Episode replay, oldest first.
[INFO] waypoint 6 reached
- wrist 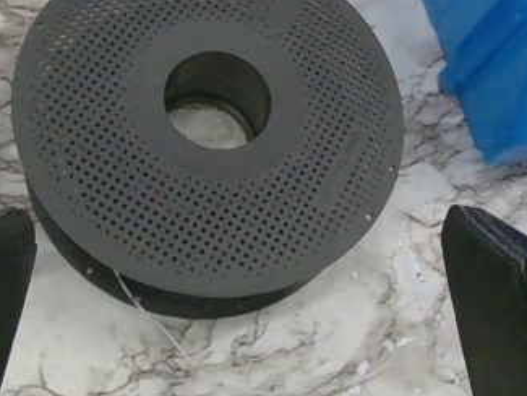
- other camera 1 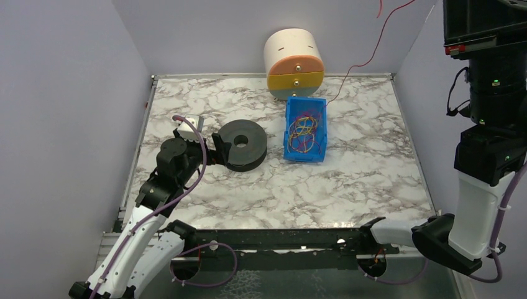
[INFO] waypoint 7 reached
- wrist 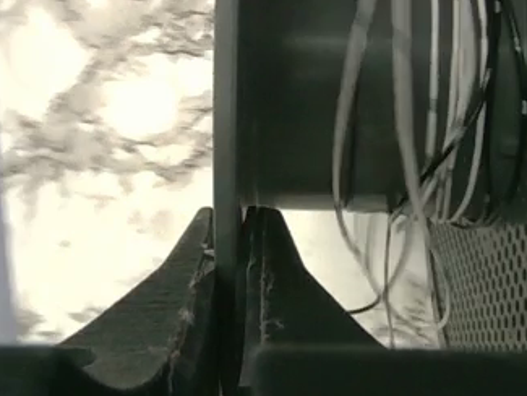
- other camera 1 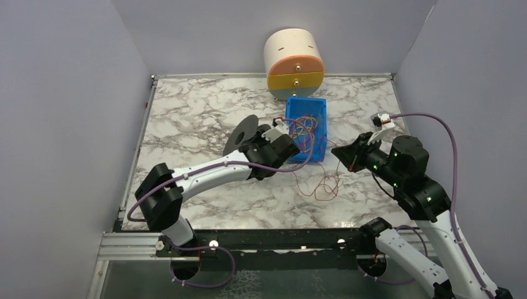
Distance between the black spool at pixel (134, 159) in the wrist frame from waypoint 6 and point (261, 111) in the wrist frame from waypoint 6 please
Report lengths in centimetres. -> ~8 centimetres.
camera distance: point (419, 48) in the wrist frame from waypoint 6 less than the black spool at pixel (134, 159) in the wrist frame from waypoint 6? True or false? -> False.
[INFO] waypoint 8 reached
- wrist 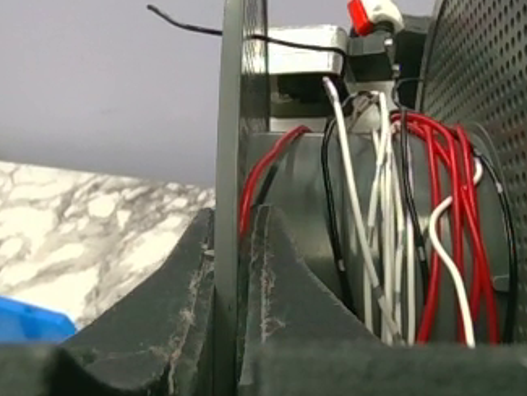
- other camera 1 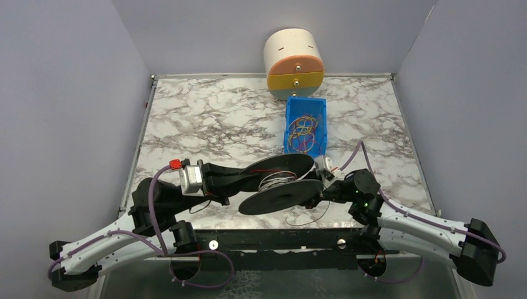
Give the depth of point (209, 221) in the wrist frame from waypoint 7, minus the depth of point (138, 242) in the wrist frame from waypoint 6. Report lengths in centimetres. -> -19 centimetres.
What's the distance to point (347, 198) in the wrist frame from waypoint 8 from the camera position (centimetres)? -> ~16 centimetres.
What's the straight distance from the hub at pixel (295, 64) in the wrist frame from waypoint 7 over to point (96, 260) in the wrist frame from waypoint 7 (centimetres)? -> ~36 centimetres.
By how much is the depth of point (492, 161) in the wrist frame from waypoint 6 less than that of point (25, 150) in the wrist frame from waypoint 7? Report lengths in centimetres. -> 12 centimetres.
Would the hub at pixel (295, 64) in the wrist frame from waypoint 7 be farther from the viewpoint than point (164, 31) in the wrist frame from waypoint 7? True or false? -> False.
